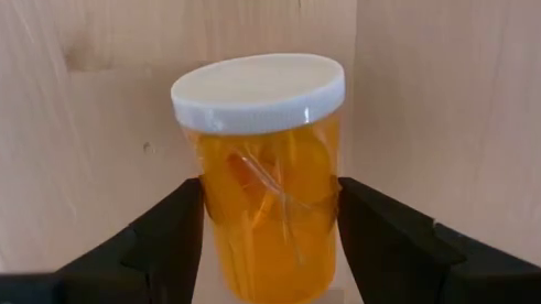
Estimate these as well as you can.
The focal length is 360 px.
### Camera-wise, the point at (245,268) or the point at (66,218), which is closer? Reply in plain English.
Pretty sure it's the point at (245,268).

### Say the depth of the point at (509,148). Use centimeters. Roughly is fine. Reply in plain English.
About 13 cm from the camera.

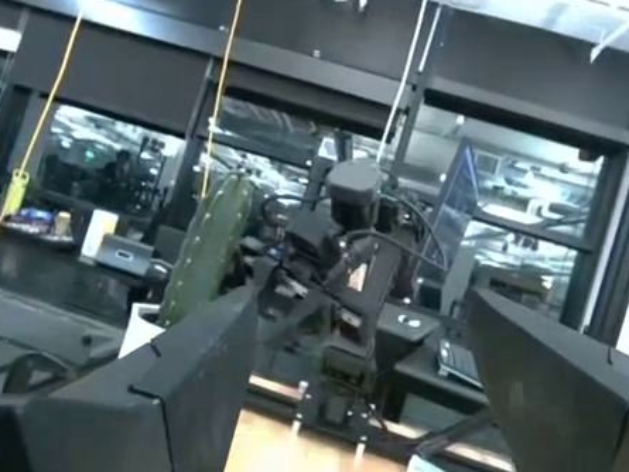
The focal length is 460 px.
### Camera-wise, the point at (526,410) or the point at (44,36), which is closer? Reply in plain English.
Pretty sure it's the point at (526,410).

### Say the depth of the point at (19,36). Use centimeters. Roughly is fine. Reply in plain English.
About 355 cm from the camera.

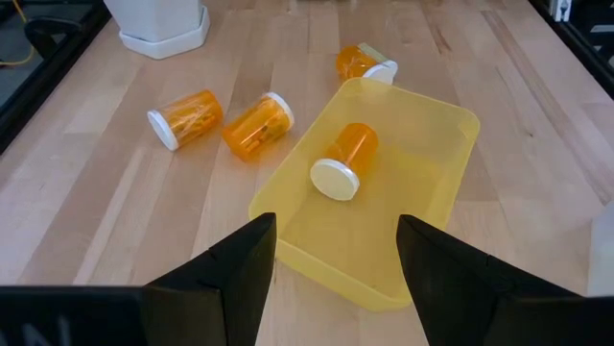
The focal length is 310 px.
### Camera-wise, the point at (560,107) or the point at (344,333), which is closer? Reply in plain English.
Pretty sure it's the point at (344,333).

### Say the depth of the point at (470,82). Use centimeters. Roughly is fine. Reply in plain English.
About 40 cm from the camera.

